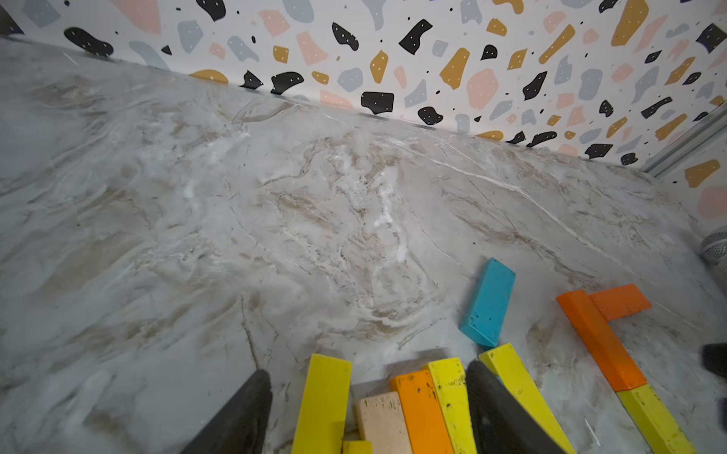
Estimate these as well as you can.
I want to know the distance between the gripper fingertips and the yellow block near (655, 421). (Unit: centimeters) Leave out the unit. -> 29.7
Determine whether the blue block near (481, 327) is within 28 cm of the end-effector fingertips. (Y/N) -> Y
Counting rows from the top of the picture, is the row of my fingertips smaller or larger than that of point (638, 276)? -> larger
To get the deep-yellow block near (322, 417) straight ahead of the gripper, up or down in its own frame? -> down
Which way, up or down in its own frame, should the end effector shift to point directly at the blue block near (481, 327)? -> down
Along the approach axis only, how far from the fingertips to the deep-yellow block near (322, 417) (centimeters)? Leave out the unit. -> 3.3
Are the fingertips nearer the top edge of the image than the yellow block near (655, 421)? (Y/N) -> Y
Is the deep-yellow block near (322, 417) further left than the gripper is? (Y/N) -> Y
